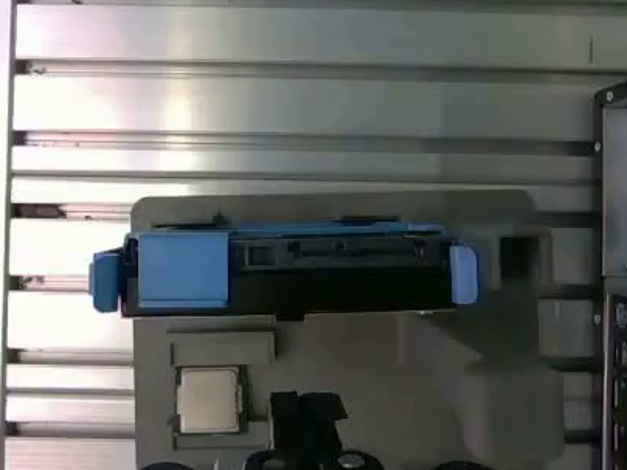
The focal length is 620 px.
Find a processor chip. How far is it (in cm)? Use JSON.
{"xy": [207, 397], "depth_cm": 31.9}
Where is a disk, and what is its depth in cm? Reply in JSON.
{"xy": [297, 270], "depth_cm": 18.4}
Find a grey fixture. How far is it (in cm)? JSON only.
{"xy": [421, 351], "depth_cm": 32.8}
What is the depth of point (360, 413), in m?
0.327
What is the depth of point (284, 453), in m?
0.116
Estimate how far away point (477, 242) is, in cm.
30.5
